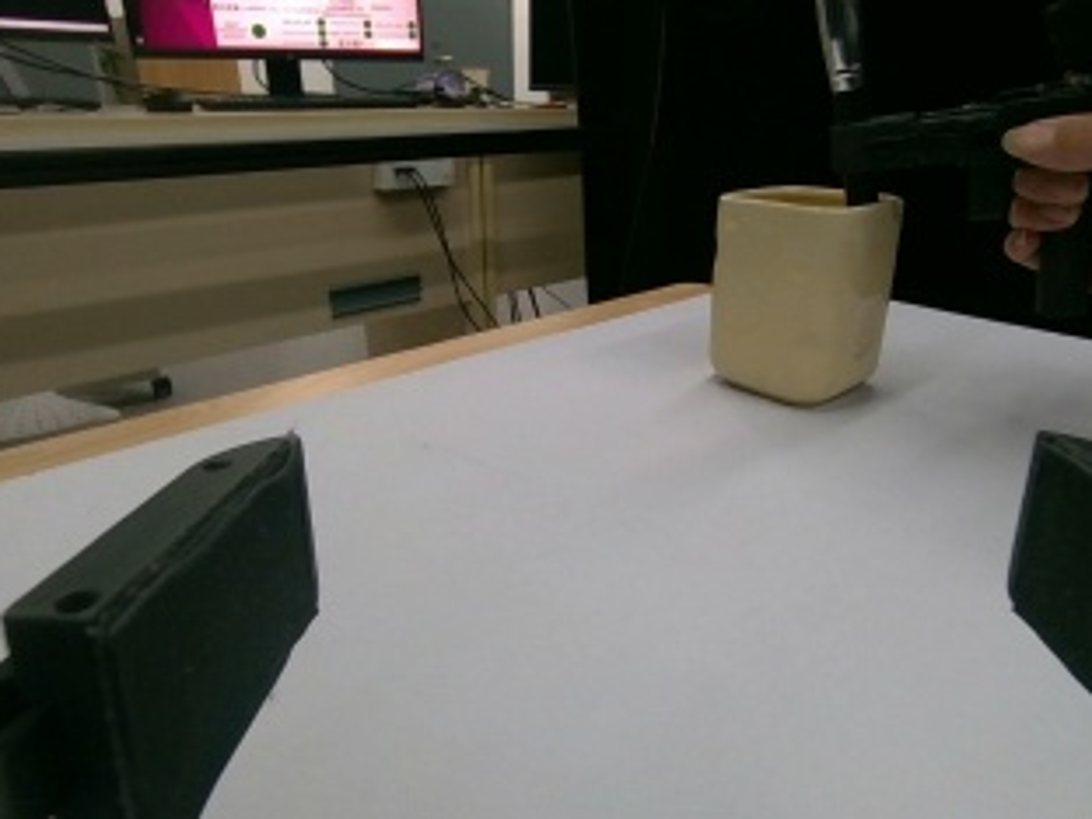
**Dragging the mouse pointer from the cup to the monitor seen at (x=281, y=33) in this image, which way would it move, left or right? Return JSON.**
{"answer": "left"}

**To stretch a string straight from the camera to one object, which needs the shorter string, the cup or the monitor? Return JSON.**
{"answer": "the cup"}

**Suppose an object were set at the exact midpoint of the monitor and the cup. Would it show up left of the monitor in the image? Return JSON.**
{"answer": "no"}

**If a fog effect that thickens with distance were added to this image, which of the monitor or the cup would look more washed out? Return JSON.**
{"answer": "the monitor"}

